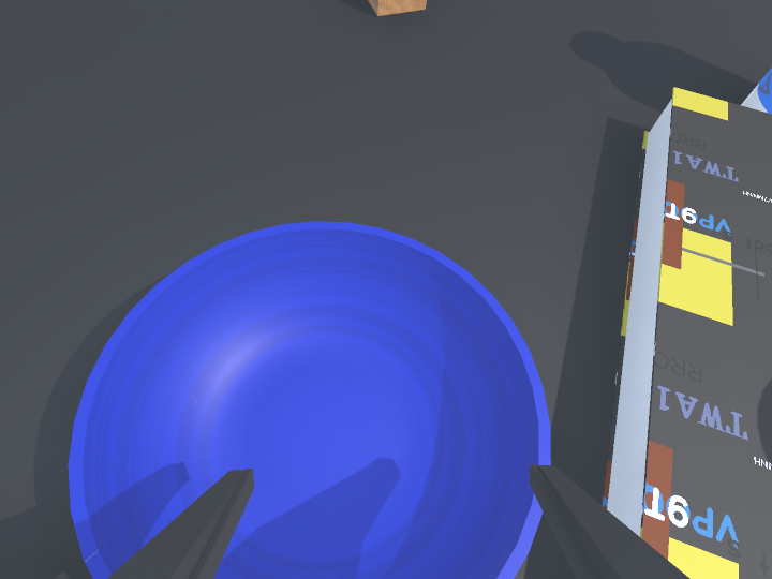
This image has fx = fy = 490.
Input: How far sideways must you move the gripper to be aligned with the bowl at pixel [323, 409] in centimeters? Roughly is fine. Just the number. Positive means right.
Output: -2
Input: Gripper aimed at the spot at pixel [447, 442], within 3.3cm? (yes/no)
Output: yes
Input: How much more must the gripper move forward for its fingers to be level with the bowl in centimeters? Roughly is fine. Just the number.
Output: 5
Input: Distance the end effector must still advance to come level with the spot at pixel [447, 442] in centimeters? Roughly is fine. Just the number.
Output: 4
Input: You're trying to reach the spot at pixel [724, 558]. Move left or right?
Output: right
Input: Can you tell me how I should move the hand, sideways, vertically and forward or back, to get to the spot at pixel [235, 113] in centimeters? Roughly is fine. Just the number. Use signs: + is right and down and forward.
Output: -7, -10, 14
